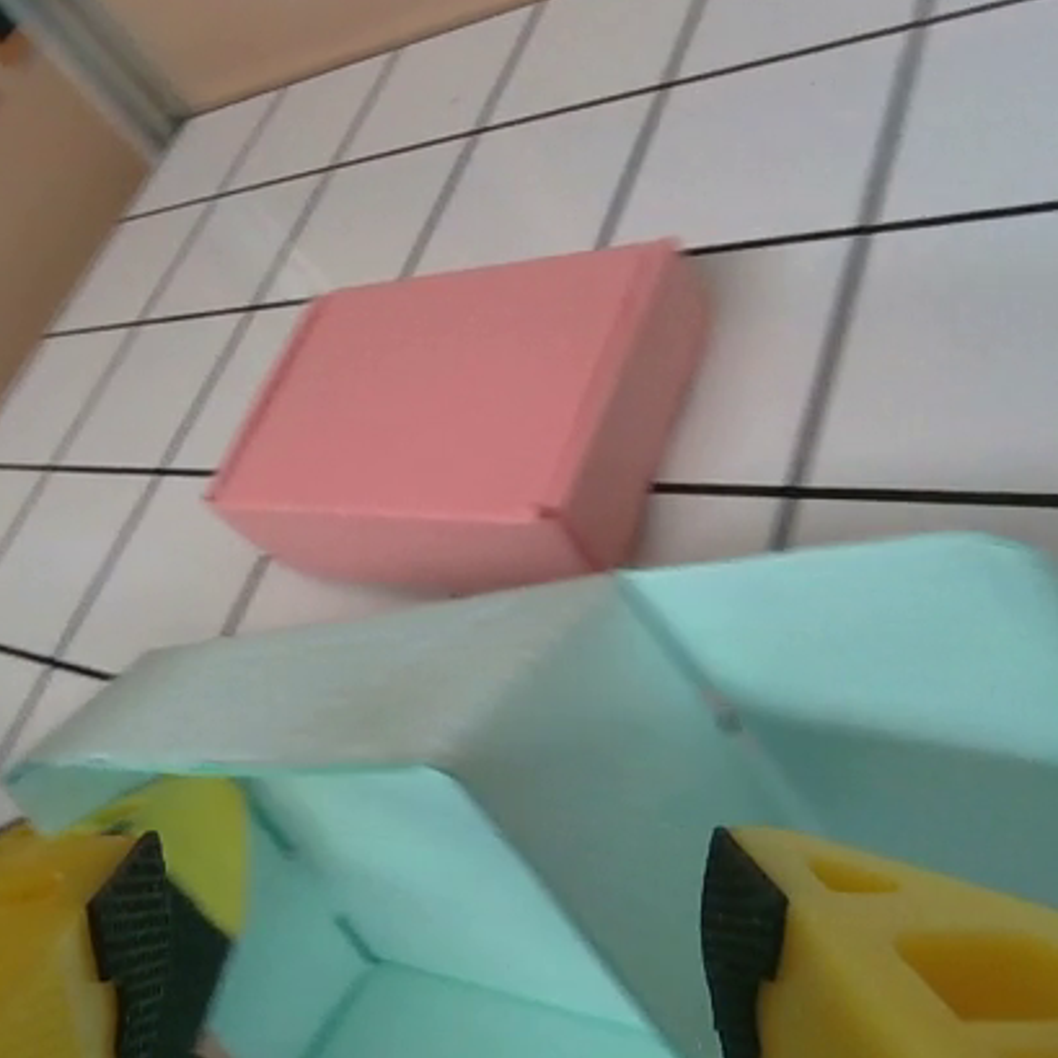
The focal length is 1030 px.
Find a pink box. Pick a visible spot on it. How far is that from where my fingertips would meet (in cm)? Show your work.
Where the fingertips would meet: pixel (433, 887), depth ≈ 9.3 cm
Pink box: pixel (453, 433), depth ≈ 31.3 cm
Ahead = object depth - fingertip depth = 31.3 - 9.3 = 22.0 cm
Right of the fingertips ≈ 1.1 cm
Down from the fingertips ≈ -5.8 cm
Straight-line distance = √(ahead² + right² + down²) = √(22.0² + 1.1² + (-5.8)²) = 22.8 cm
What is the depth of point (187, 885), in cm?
21.0
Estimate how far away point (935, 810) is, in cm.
12.7
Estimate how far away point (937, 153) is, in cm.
32.6
